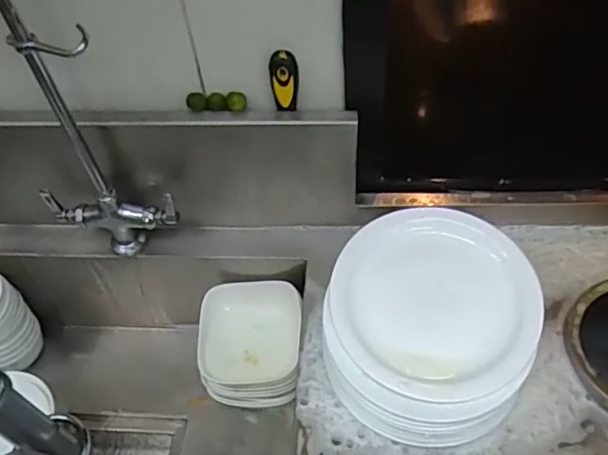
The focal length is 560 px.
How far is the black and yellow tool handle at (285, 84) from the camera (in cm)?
67.6
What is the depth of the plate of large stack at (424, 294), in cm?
62.2
